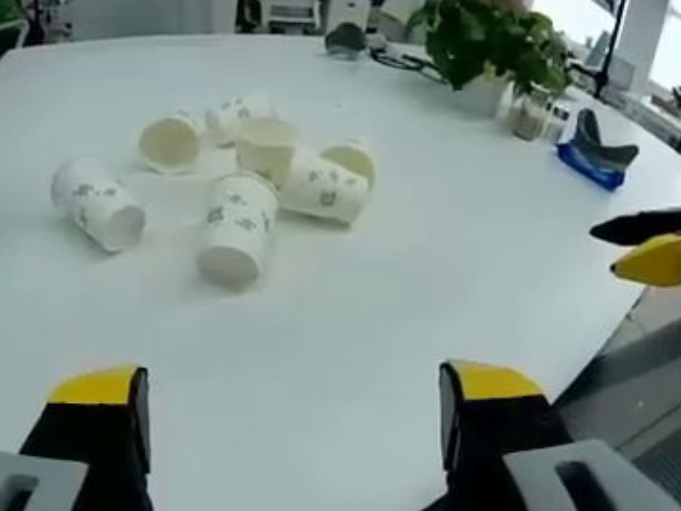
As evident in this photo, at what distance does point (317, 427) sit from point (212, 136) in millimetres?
419

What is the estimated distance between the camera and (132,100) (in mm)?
584

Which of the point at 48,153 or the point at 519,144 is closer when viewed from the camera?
the point at 48,153

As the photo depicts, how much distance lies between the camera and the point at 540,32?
0.706 m

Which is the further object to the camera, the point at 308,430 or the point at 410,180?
the point at 410,180

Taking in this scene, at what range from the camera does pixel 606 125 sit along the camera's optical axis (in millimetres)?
1213

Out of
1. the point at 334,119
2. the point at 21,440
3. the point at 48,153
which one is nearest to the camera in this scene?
the point at 21,440

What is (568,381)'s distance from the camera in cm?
34.0

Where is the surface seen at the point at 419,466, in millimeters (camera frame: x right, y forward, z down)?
(62, 264, 159)

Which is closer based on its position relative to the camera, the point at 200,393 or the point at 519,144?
the point at 200,393

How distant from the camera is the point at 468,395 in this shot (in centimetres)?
9.5

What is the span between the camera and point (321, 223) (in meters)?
0.446

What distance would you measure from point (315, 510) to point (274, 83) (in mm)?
750

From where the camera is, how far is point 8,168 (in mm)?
380

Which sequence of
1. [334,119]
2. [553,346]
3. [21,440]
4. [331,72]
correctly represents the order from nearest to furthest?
1. [21,440]
2. [553,346]
3. [334,119]
4. [331,72]

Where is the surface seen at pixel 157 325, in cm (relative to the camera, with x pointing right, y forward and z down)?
(-14.8, 30.1, 6.2)

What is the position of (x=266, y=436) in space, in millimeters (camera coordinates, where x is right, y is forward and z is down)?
(-48, 260, 131)

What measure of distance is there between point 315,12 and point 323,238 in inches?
113.57

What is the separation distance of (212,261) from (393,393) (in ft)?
0.614

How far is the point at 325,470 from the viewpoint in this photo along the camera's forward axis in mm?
250

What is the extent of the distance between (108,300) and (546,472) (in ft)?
1.110

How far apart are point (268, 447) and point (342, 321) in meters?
0.134

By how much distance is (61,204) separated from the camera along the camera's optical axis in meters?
0.320
